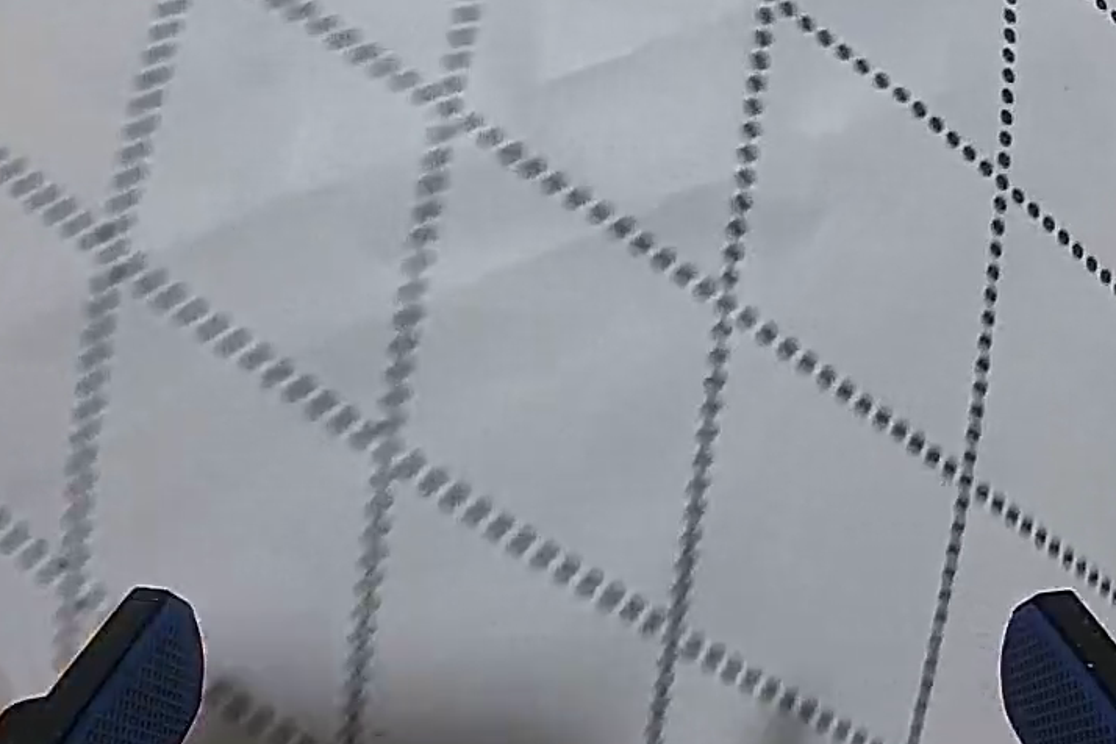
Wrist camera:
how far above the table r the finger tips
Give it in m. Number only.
0.042
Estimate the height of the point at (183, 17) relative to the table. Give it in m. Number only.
0.000
